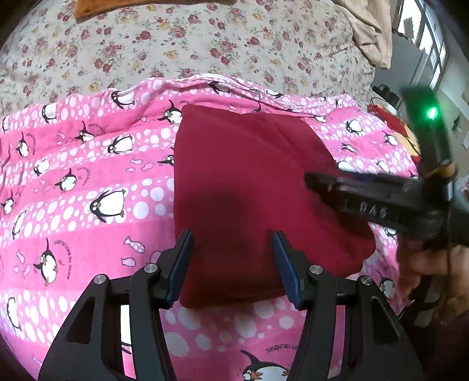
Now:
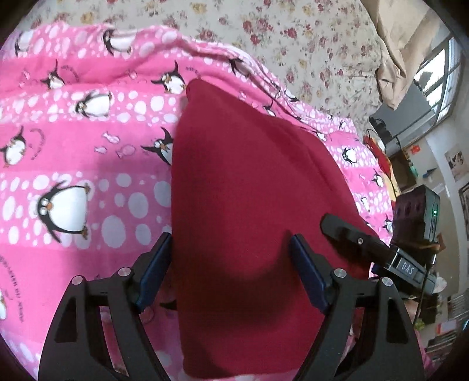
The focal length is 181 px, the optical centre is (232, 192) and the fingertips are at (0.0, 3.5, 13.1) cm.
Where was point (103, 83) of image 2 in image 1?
[123, 130]
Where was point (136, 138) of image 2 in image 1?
[154, 158]
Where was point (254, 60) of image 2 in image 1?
[228, 77]
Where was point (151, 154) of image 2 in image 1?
[165, 165]
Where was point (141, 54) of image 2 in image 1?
[143, 102]
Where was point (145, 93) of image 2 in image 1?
[155, 129]
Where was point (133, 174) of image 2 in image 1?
[153, 178]
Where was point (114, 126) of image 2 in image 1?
[137, 154]
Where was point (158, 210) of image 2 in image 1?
[170, 194]
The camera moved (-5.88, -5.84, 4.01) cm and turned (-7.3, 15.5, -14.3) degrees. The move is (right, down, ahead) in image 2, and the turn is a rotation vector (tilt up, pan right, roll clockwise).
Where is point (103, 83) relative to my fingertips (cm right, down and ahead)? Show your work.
Same point in image 1: (123, 130)
Lens distortion: too large to triangulate
Depth by eye ≈ 16.3 cm
Right of the camera ≈ -17.3 cm
Down from the camera ≈ -14.5 cm
From the fingertips = (right, down, depth) - fingertips = (-17.3, -14.5, 16.3) - (0.0, 3.5, 13.1) = (-17.3, -18.0, 3.2) cm
Between the fingers? no
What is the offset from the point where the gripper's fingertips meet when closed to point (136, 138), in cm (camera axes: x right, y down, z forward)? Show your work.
Same point in image 1: (154, 158)
Lens distortion: large, but it has little effect on this depth
Without the rotation = (154, 158) rotated by (7.3, -15.5, 14.3) degrees = (99, 96)
Shift in y = 96 - 138 = -42 px
Pixels from centre = 96 - 192 = -96 px
Depth = (focal length · move down - pixels from centre · move ahead) / shift = (181 · (-5.84) - (-96) · 4.01) / (-42) = (-1057.04 - (-384.96)) / (-42) = -672.08 / (-42) = 16.0 cm
Right of the camera ≈ -9.6 cm
Down from the camera ≈ -5.5 cm
From the fingertips = (right, down, depth) - fingertips = (-9.6, -5.5, 16.0) - (0.0, 3.5, 13.1) = (-9.6, -9.0, 2.9) cm
Between the fingers? no
